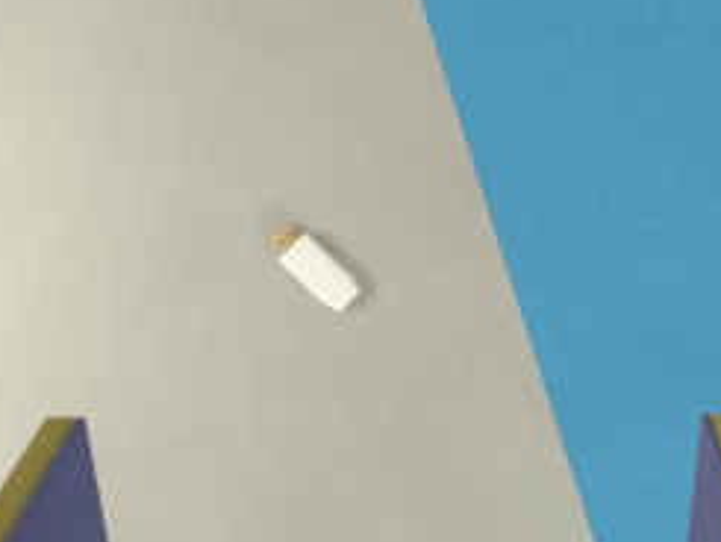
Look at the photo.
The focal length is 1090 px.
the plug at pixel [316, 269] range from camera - 39.9 centimeters
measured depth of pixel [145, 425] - 40.9 centimeters
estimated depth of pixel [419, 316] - 40.8 centimeters
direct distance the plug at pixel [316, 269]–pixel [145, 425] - 8.6 centimeters
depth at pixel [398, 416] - 41.0 centimeters
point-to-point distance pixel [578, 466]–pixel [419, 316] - 8.5 centimeters
